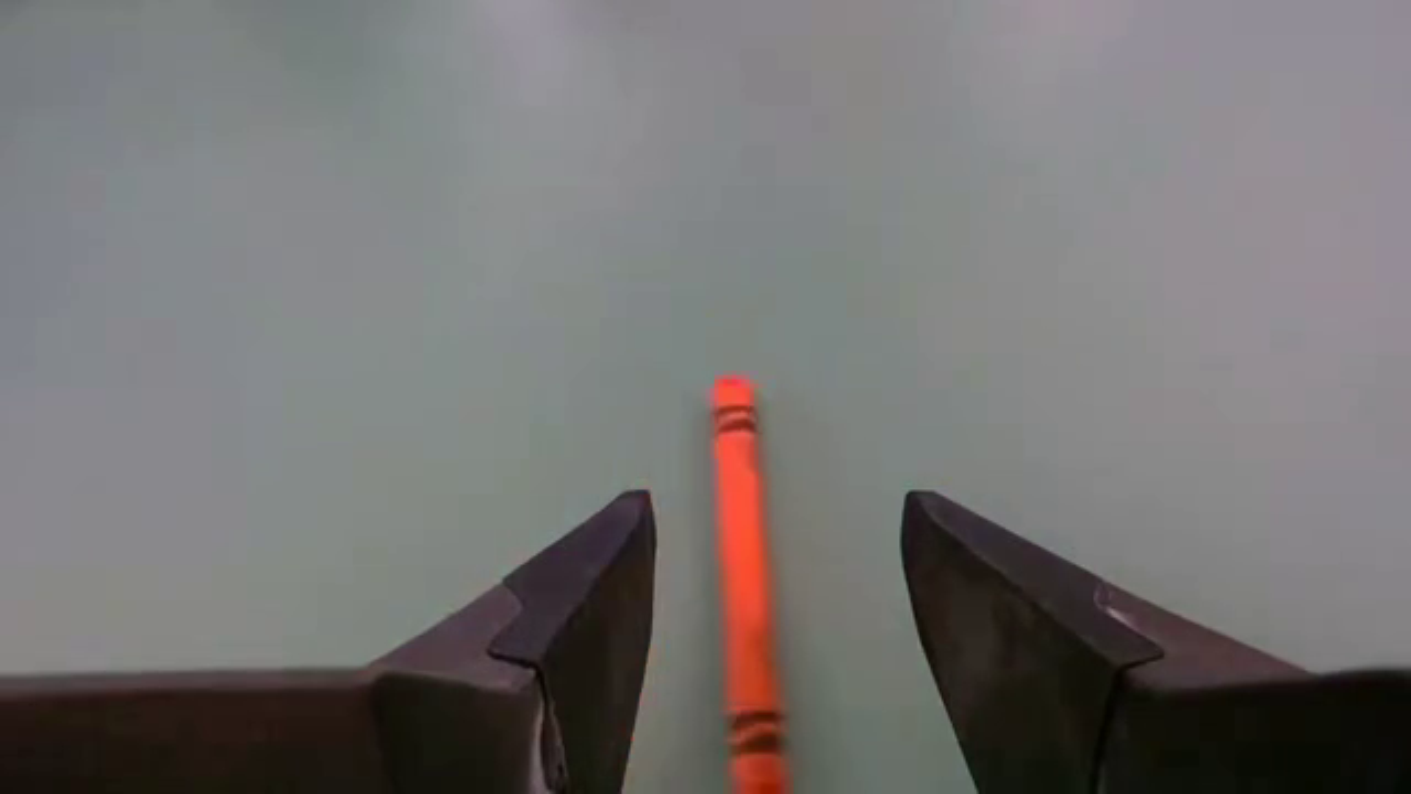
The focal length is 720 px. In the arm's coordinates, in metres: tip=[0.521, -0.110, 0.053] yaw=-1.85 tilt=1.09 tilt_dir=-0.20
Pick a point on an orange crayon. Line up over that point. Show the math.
Orange crayon: at (752, 552)
Going straight down, the gripper lands at: (796, 638)
Gap right in the image: about -0.007 m
Gap up in the image: about 0.013 m
Image right, in the arm's axes = (cos(yaw), sin(yaw)) = (cos(-1.85), sin(-1.85)) = (-0.276, -0.961)
Image up, in the arm's axes = (-sin(yaw), cos(yaw)) = (0.961, -0.276)
Move = gap right * image right + gap up * image up = -0.007 * (-0.276, -0.961) + 0.013 * (0.961, -0.276) = (0.014, 0.003) m
Goal = tip + move = (0.521, -0.110) + (0.014, 0.003) = (0.535, -0.107) m
Length of the move = sqrt(0.014^2 + 0.003^2) = 0.014 m
Lined up already (within 0.02 m)? 0.014 < 0.02, so yes
